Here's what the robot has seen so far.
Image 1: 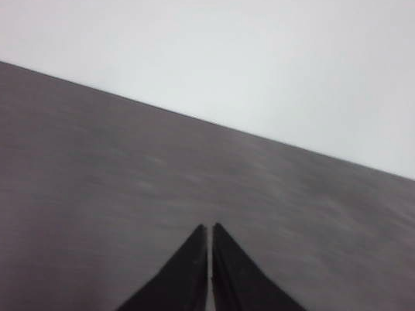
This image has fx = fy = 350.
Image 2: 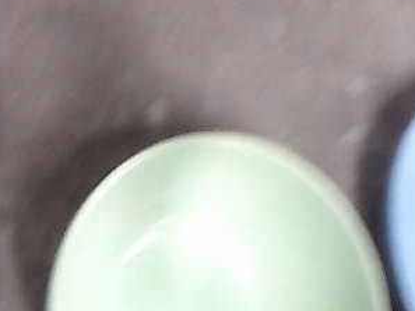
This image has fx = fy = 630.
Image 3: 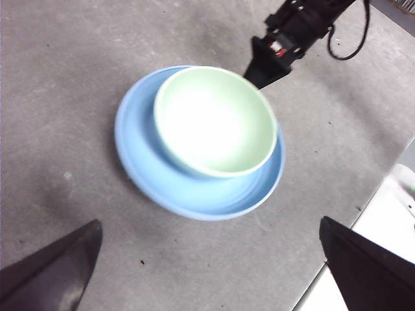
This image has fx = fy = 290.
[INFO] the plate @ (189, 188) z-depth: 13.1 inches
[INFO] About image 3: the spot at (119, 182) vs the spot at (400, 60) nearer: the spot at (119, 182)
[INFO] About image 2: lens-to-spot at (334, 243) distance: 10.6 inches
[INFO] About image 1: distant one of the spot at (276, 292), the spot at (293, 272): the spot at (293, 272)
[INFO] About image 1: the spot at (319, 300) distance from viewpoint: 20.4 inches
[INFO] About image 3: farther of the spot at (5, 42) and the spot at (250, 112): the spot at (5, 42)
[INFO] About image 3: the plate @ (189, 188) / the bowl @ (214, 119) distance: 3.8 inches
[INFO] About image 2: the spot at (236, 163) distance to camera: 10.1 inches
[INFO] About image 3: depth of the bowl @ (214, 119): 14.8 inches
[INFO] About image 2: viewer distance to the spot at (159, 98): 11.7 inches
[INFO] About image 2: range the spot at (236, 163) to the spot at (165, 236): 1.8 inches
